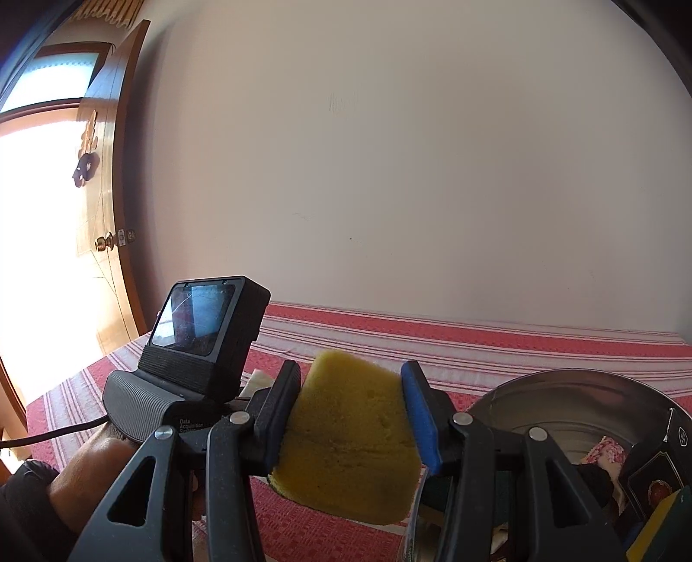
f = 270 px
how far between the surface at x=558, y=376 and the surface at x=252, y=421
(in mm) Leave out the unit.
221
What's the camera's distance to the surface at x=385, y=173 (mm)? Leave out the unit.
402
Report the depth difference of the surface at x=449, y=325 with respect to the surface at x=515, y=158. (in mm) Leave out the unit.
114
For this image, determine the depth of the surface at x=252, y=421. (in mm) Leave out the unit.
73
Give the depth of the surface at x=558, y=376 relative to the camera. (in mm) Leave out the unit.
160
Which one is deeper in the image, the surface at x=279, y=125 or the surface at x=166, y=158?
surface at x=166, y=158
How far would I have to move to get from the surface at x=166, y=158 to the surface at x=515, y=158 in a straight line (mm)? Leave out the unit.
868
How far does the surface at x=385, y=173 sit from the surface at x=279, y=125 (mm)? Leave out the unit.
241
